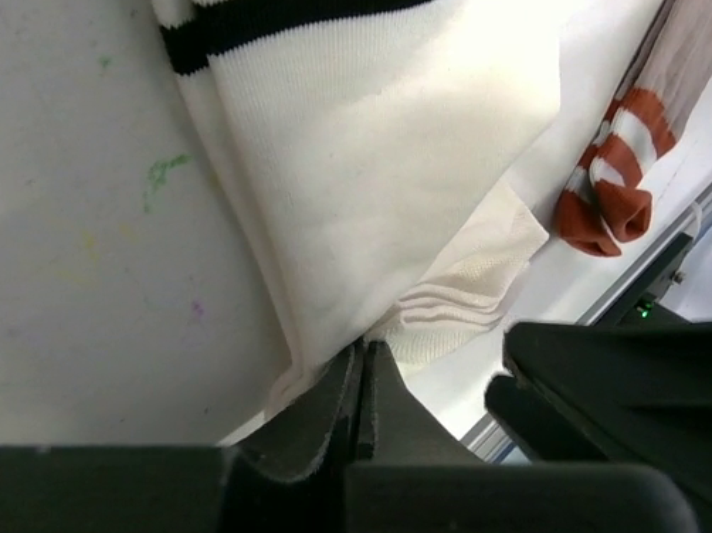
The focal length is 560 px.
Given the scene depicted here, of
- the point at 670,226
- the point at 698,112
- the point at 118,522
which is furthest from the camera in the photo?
the point at 670,226

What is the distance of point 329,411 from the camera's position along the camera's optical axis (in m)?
0.09

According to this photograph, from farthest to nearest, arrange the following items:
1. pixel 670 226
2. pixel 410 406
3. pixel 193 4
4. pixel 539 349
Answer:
pixel 670 226 → pixel 539 349 → pixel 410 406 → pixel 193 4

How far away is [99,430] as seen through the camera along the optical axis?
105 millimetres

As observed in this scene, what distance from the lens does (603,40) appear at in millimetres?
167

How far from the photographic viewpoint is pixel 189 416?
12.1 centimetres

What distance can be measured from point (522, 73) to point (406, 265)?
5.6 cm

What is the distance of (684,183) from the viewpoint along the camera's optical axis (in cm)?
35.3

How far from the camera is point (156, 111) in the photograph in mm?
82

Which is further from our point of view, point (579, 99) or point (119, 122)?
point (579, 99)

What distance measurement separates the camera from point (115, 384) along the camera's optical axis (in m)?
0.10

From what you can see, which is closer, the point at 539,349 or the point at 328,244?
the point at 328,244

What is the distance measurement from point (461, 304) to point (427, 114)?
0.06 meters

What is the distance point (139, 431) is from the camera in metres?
0.11

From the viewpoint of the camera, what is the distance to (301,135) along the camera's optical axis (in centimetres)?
9.8

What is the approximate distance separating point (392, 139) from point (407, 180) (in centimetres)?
1.2

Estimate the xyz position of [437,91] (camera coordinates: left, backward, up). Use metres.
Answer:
(-0.018, -0.119, 0.037)

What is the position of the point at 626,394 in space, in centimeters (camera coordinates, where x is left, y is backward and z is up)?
(-6.8, -13.5, -3.3)

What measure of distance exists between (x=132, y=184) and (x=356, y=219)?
47 mm

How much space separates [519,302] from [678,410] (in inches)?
4.36

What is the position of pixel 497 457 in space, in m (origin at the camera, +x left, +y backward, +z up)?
(-0.091, -0.348, -0.123)

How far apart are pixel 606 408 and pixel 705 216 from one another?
1.365 ft
